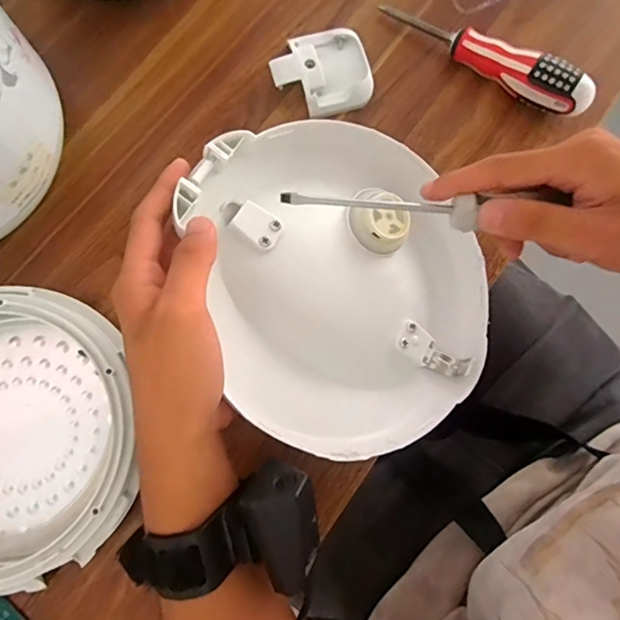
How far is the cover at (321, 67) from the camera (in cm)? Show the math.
Edge pixels: (274, 86), (368, 61)
Real span across the line of sight ~ 8.0 cm
Span in pixels = sqrt((368 - 274)**2 + (86 - 61)**2) = 97 px
Focal length ~ 470 px
Distance = focal length * real span / span in pixels = 470 * 8.0 / 97 = 38.8 cm
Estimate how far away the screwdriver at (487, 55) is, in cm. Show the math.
Edge pixels: (379, 8), (595, 90)
Real span across the line of sight ~ 18.6 cm
Span in pixels = sqrt((595 - 379)**2 + (90 - 8)**2) = 231 px
Distance = focal length * real span / span in pixels = 470 * 18.6 / 231 = 37.8 cm
